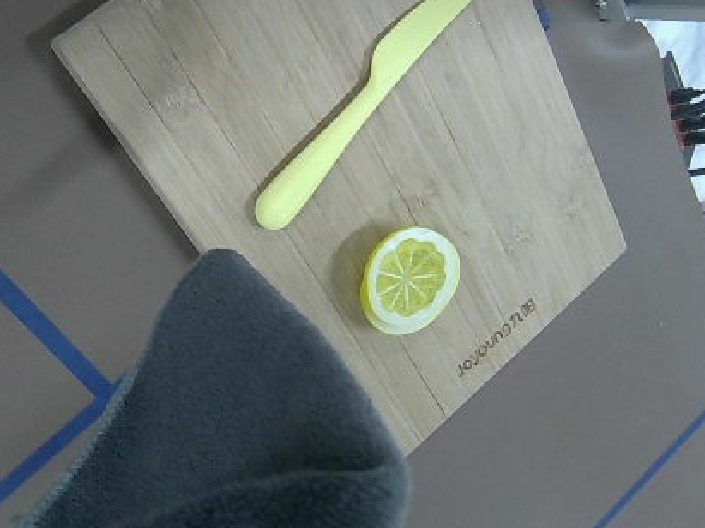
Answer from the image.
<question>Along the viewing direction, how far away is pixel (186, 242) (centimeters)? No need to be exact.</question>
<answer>about 41 cm</answer>
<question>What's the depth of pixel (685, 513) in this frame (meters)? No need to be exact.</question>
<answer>about 0.73 m</answer>
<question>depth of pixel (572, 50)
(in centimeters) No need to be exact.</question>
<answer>about 50 cm</answer>
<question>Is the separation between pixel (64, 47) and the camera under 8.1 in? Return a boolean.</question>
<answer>false</answer>
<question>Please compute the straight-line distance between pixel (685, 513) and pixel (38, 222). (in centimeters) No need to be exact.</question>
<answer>about 62 cm</answer>
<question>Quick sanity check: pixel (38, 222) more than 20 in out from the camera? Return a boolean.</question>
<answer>false</answer>
